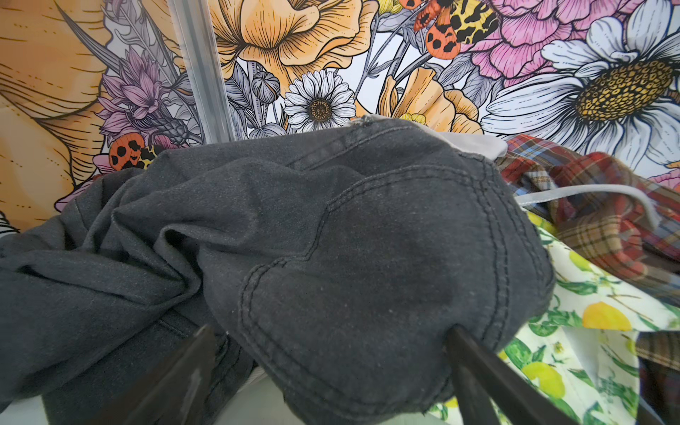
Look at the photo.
am i right that point (x=148, y=118) is further from camera than point (x=265, y=44)
Options: Yes | No
No
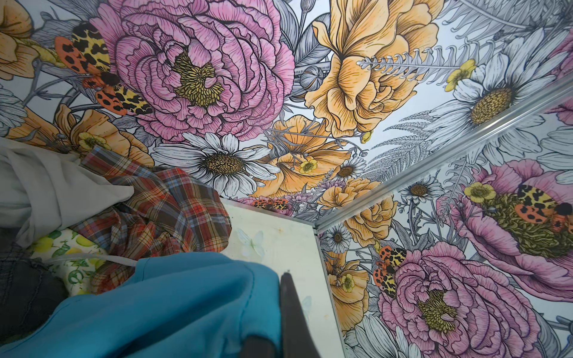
am i right that point (x=398, y=305) is further from camera than point (x=363, y=72)
Options: No | Yes
Yes
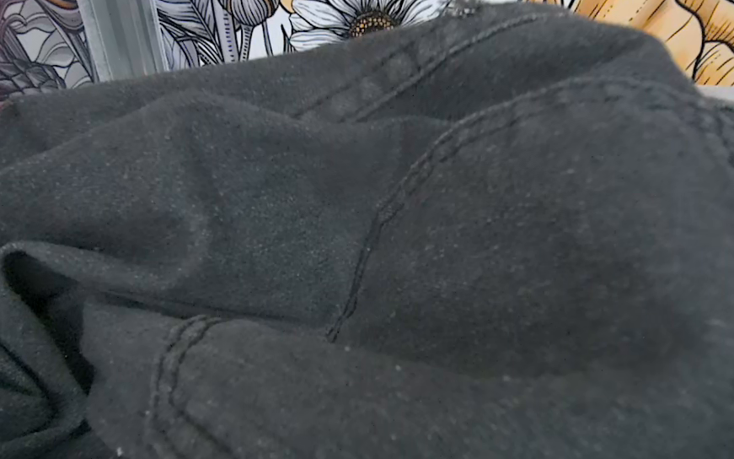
am i right that point (x=682, y=448) is further from camera than point (x=616, y=95)
Options: No | Yes
No
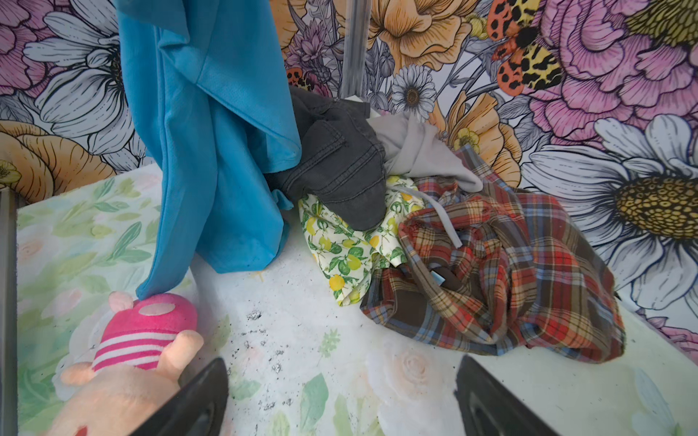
am i right that point (x=95, y=215) is further from camera than point (x=597, y=334)
Options: Yes | No
Yes
